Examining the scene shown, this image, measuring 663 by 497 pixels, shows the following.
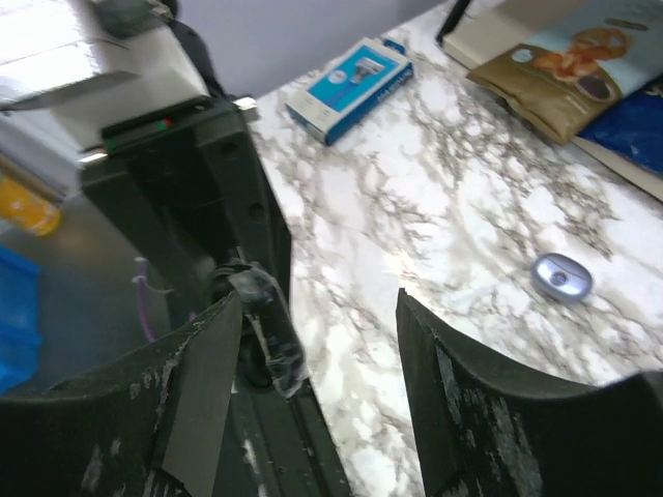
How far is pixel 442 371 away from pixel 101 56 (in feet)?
0.437

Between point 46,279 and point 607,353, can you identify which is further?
point 46,279

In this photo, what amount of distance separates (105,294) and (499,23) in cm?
75.9

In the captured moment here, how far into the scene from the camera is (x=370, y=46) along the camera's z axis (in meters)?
0.695

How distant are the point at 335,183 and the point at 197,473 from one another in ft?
1.786

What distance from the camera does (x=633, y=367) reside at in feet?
1.351

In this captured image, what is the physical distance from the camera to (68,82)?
0.124m

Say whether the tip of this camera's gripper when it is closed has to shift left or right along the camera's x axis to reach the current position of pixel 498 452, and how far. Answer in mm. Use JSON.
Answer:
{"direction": "right", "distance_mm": 30}

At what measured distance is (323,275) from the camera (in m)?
0.551

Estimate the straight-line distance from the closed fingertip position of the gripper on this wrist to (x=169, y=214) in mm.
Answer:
95

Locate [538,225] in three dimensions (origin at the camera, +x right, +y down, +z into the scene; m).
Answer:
(0.255, -0.032, 0.507)

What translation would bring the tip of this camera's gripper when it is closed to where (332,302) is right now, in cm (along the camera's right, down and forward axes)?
(0.3, 4.8, 38.1)

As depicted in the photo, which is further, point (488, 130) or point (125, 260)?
point (125, 260)

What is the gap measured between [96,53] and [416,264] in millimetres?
446

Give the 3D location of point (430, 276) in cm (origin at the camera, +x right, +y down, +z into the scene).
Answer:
(12.1, 3.3, 51.2)

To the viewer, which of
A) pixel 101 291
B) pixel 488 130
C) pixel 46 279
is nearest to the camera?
pixel 488 130

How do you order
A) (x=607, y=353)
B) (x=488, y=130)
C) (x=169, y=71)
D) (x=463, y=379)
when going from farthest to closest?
(x=488, y=130) > (x=607, y=353) > (x=169, y=71) > (x=463, y=379)

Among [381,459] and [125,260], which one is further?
[125,260]

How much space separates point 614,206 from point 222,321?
53.4 centimetres

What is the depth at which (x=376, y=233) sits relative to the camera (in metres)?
0.561

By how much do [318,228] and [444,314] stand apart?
21.5 cm

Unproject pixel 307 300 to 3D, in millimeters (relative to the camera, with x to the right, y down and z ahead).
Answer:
(-36, 66, 541)

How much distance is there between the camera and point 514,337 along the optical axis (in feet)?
1.491

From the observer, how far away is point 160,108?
17.4 centimetres

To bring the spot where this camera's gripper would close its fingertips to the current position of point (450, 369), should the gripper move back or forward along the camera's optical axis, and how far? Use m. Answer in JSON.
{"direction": "back", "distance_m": 0.068}

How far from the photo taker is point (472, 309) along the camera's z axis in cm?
48.0

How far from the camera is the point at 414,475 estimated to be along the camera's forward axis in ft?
1.371
